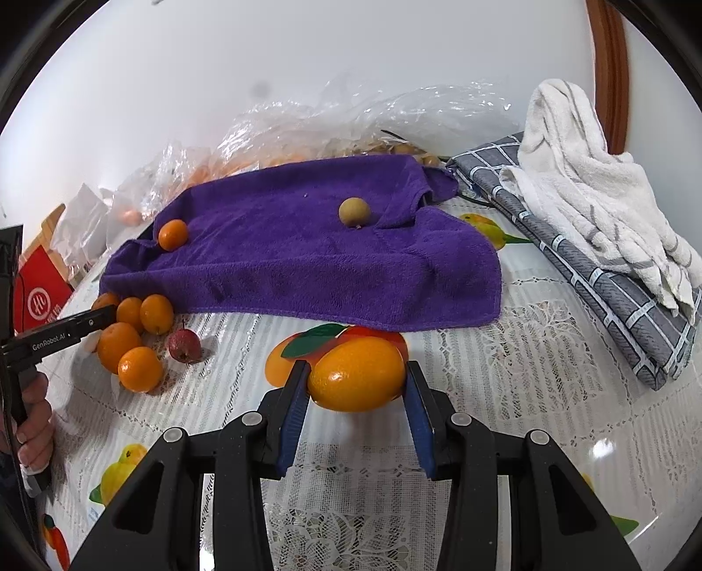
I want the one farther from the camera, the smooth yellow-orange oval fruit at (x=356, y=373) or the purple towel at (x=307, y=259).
Probably the purple towel.
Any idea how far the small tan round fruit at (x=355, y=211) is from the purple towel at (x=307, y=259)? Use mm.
Around 89 millimeters.
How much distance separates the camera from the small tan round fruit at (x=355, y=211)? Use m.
Roughly 0.224 meters from the viewpoint.
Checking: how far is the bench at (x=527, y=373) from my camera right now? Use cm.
12.6 centimeters from the camera.
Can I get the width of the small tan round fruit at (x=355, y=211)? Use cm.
My estimate is 2.8 centimeters.
